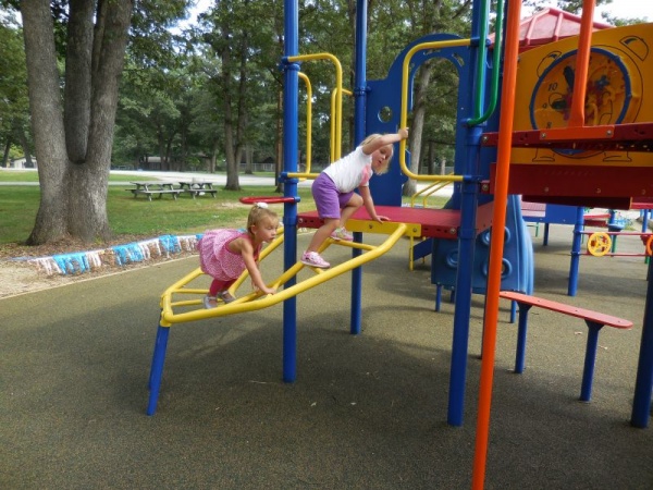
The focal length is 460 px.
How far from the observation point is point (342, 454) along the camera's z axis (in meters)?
2.43

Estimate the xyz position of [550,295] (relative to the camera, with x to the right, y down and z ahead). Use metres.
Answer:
(2.83, 0.64, 5.86)

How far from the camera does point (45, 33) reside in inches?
266

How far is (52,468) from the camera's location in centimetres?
226

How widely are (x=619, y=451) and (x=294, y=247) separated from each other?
2.25 meters

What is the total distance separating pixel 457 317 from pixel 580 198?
109 centimetres

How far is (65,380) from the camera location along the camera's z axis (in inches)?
126

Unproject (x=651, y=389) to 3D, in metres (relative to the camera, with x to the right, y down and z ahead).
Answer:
(1.89, 0.84, 2.70)

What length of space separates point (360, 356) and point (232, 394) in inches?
45.5

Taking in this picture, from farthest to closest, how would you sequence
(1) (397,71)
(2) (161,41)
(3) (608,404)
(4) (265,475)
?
1. (2) (161,41)
2. (1) (397,71)
3. (3) (608,404)
4. (4) (265,475)

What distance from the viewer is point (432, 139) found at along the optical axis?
103 ft

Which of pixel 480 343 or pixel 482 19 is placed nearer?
pixel 482 19

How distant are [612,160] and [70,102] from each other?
817 centimetres

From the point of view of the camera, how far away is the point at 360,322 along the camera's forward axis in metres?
4.54

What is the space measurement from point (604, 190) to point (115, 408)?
300 centimetres

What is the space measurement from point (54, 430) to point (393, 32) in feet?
62.2

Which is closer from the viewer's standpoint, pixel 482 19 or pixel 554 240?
pixel 482 19

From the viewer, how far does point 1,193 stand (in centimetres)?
1543

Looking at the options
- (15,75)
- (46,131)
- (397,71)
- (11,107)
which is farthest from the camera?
(11,107)

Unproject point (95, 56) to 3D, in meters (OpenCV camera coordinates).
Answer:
(-4.02, -3.28, 8.04)

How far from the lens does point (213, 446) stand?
2479 mm

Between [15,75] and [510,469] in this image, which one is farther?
[15,75]

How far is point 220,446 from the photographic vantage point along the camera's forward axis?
2480 millimetres
